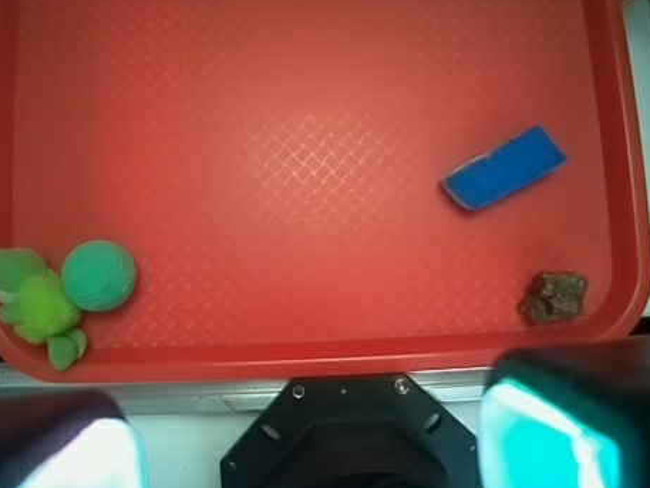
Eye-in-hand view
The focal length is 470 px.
Locate a red tray and estimate the distance from the camera (centimetres).
<310, 354>, 27.3 cm

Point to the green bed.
The camera can't see the green bed from here.

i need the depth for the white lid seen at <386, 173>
I can't find the white lid in this picture.

